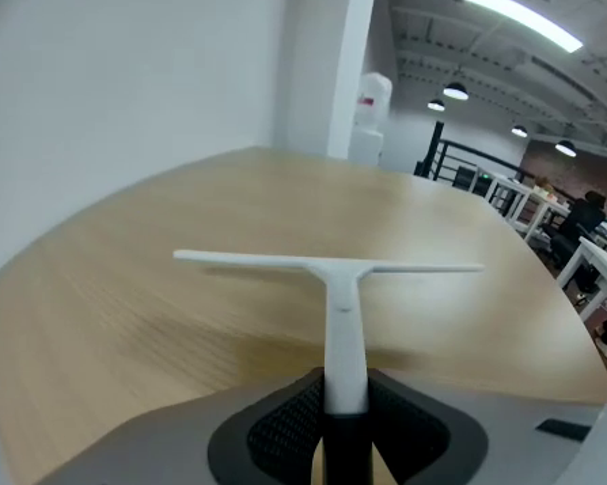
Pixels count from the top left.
camera-to-blade at x=250, y=258 distance - 0.234 meters.
further back: pixel x=181, y=120 or pixel x=348, y=101 - Pixel x=348, y=101.
pixel x=260, y=224 camera range - 0.315 meters.
pixel x=454, y=200 farther than pixel x=227, y=186 by - 0.072 meters.
